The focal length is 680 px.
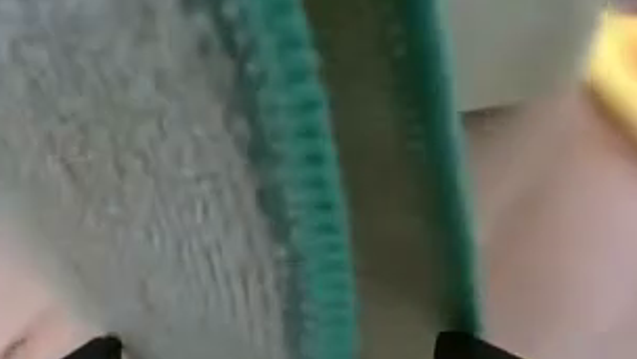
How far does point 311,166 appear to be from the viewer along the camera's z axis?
69 millimetres

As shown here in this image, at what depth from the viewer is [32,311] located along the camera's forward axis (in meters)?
0.209

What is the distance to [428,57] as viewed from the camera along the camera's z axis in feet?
0.276

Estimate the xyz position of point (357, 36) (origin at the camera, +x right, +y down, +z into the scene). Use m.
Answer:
(0.004, -0.017, 0.083)

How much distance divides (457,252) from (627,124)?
200 millimetres

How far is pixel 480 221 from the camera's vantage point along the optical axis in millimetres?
244

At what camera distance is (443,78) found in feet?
0.284

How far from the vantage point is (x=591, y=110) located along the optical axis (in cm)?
29.1

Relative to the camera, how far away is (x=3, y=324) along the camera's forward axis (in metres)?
0.204

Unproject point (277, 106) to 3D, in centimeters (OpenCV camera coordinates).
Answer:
(-0.4, -0.7, 6.5)

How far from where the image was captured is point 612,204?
0.252 m

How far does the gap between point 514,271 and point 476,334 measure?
118 millimetres

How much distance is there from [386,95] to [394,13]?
0.011 m

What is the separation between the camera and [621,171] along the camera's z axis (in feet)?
0.866

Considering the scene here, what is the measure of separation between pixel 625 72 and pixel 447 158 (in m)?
0.217

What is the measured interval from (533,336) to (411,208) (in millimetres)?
127

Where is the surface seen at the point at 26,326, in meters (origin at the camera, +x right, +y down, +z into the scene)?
(-0.094, 0.047, 0.204)

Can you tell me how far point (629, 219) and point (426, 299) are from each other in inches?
6.27
